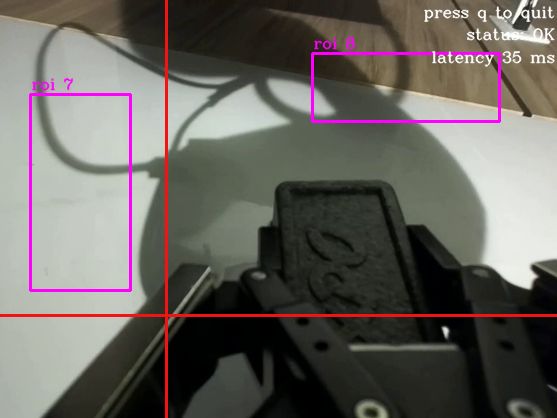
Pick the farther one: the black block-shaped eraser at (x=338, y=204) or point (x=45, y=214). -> point (x=45, y=214)
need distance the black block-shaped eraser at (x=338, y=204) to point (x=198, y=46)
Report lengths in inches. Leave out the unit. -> 19.0
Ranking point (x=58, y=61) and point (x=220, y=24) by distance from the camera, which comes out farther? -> point (x=220, y=24)
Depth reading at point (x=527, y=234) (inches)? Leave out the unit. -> 13.4
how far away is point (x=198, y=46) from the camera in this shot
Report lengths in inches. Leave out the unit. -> 22.7
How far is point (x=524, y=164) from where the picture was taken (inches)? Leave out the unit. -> 17.0
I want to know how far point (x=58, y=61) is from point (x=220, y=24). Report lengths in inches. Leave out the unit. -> 10.7
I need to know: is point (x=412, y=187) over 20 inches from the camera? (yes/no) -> No
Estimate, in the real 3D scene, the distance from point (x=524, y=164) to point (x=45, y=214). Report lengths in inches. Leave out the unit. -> 17.0
